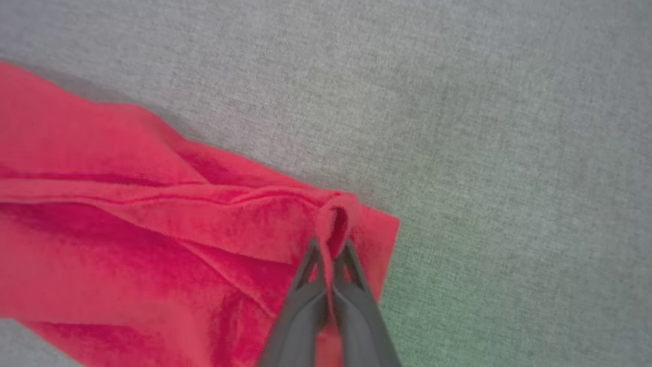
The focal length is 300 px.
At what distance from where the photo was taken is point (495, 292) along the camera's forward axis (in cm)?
12.5

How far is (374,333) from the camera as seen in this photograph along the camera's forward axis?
0.062 metres

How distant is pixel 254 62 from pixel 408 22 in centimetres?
8.0

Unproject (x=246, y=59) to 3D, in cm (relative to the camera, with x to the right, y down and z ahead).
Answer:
(-4.0, -6.2, 14.8)

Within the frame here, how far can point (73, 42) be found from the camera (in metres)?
0.156

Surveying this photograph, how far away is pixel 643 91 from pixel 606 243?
8.0cm

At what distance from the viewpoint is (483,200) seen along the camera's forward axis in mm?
131

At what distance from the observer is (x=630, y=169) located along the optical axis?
13.2cm

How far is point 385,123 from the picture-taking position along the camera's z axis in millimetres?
139

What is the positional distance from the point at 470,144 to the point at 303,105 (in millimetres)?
80

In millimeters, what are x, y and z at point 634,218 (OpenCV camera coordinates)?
(140, 16, 128)

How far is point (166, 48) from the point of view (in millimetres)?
152

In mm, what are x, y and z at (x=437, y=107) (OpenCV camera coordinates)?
(52, -36, 140)

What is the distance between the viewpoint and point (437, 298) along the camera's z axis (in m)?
0.127

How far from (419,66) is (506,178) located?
0.066 meters

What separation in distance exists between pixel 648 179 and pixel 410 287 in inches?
4.82

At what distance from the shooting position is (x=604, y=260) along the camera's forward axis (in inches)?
4.94

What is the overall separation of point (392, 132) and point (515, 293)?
8.9 cm
